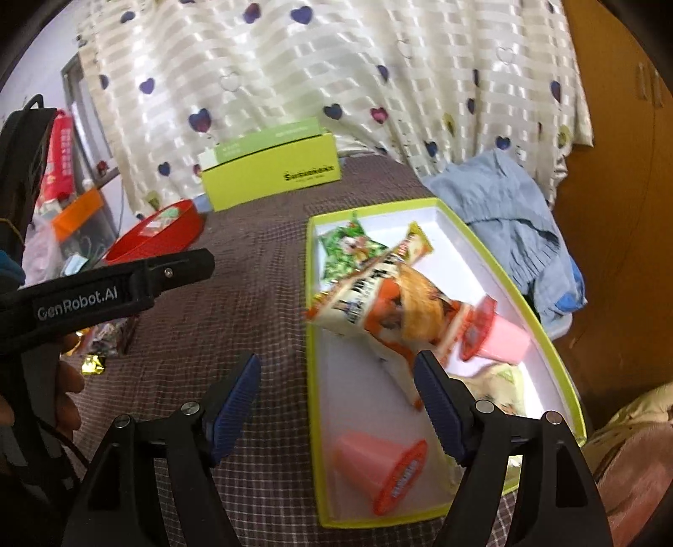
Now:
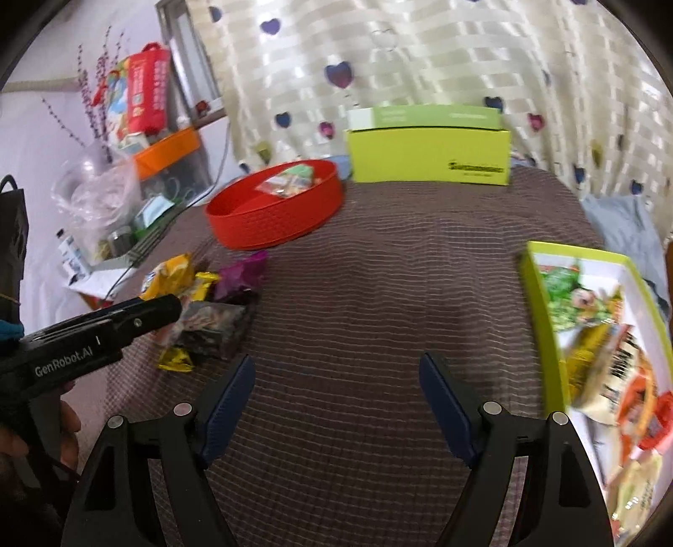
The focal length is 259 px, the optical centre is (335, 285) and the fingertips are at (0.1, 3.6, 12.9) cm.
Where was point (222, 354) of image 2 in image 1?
[117, 352]
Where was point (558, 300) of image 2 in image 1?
[332, 254]
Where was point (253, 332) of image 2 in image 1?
[136, 335]
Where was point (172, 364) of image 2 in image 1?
[91, 369]
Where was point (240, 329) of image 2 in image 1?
[127, 333]
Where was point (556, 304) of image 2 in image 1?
[331, 257]
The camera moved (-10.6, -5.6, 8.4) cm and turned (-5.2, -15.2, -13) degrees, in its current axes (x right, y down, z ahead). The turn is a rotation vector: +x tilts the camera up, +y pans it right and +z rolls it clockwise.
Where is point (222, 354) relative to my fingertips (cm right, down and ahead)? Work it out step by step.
In image 1: (117, 352)
Lens distortion: large, but it mostly cancels out here
Without the rotation = (117, 352) rotated by (5.2, 15.2, 13) degrees = (211, 284)
Parallax in y = 284 − 354 = -70 px
Pixels from centre = 284 − 285 = -1 px
Depth = (focal length × move down − pixels from centre × move ahead) / parallax = (259 × (-5.6) − (-1) × 8.4) / (-70) = (-1450.4 − (-8.4)) / (-70) = -1442 / (-70) = 20.6 cm
Right of the camera ≈ -10.0 cm
Down from the camera ≈ 6.0 cm
From the fingertips = (right, down, depth) − fingertips = (-10.0, 6.0, 20.6) − (0.1, 3.6, 12.9) = (-10.1, 2.4, 7.7) cm
Between the fingers? no
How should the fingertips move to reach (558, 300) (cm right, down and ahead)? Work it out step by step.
In image 1: (332, 254)
Lens distortion: too large to triangulate
Depth by eye ≈ 14.8 cm
Right of the camera ≈ 17.6 cm
Down from the camera ≈ 1.2 cm
From the fingertips = (right, down, depth) − fingertips = (17.6, 1.2, 14.8) − (0.1, 3.6, 12.9) = (17.5, -2.4, 1.9) cm
Between the fingers? no
